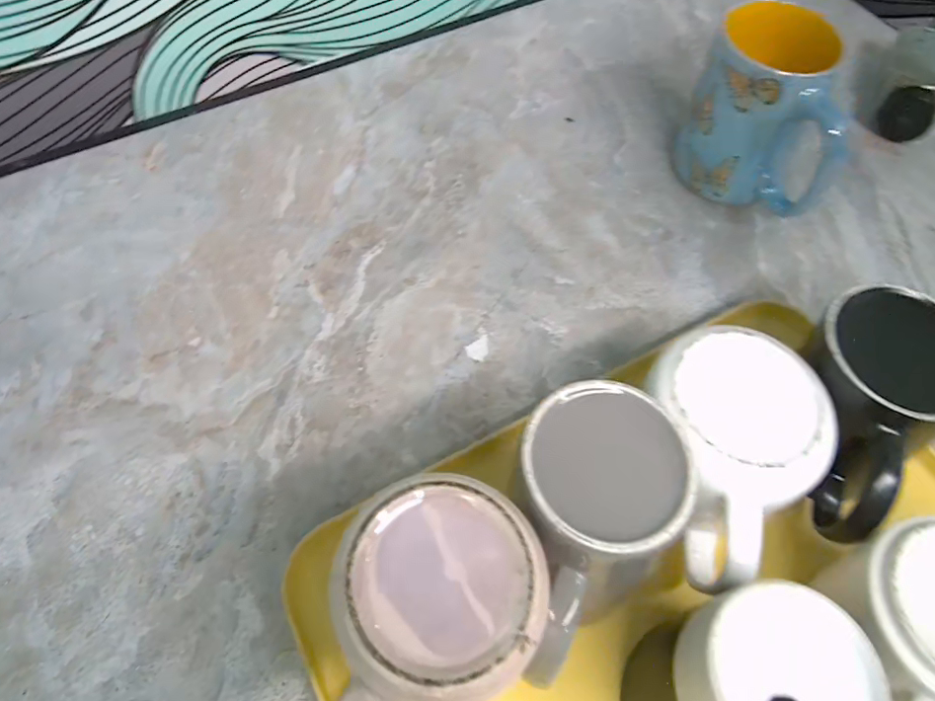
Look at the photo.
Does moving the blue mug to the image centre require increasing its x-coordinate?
no

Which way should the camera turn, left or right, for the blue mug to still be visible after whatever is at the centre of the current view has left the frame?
right

